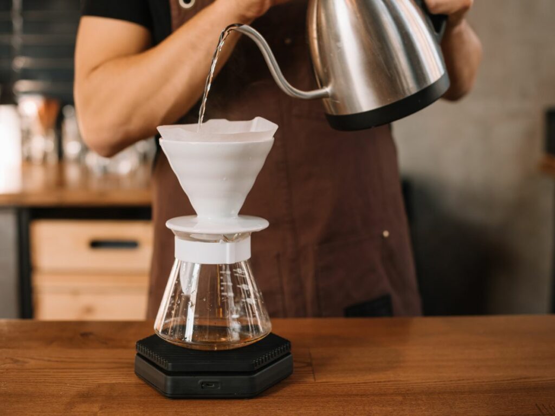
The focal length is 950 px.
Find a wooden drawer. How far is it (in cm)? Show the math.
Pixel: (91, 246)
Edges: (31, 245), (152, 247)
Span in pixels = sqrt((152 - 31)**2 + (247 - 245)**2) = 121 px
True span ~ 27.9 cm
Distance from the camera = focal length * true span / span in pixels = 950 * 27.9 / 121 = 219.0 cm
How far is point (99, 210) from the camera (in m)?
2.222
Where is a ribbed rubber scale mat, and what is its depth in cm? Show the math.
Pixel: (213, 357)
Edges: (139, 353), (290, 350)
Span in pixels = sqrt((290 - 139)**2 + (353 - 350)**2) = 151 px
True span ~ 15.4 cm
Distance from the camera = focal length * true span / span in pixels = 950 * 15.4 / 151 = 96.9 cm
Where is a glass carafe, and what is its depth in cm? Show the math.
Pixel: (212, 303)
Edges: (160, 307), (262, 298)
Span in pixels = sqrt((262 - 160)**2 + (307 - 298)**2) = 102 px
True span ~ 10.7 cm
Distance from the camera = focal length * true span / span in pixels = 950 * 10.7 / 102 = 99.7 cm
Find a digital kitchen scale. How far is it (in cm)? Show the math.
Pixel: (213, 368)
Edges: (135, 370), (292, 366)
Span in pixels = sqrt((292 - 135)**2 + (370 - 366)**2) = 157 px
True span ~ 15.8 cm
Distance from the camera = focal length * true span / span in pixels = 950 * 15.8 / 157 = 95.6 cm
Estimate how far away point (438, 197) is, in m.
2.695
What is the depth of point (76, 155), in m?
2.988
